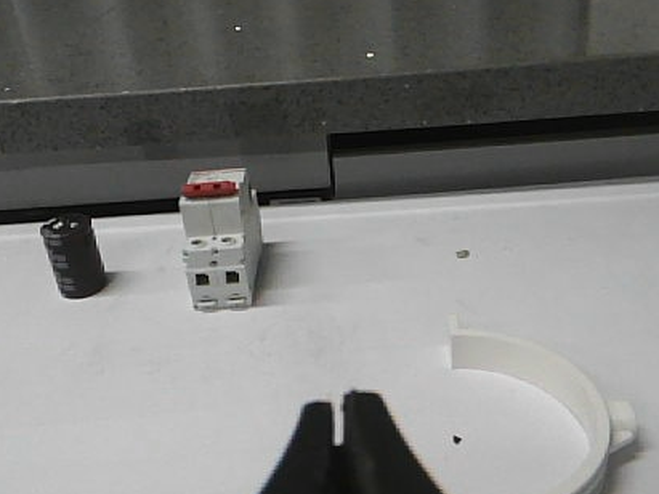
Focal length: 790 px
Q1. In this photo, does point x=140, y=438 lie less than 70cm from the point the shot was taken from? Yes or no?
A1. Yes

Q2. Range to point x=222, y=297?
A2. 0.468m

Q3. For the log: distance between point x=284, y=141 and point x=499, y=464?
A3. 0.289m

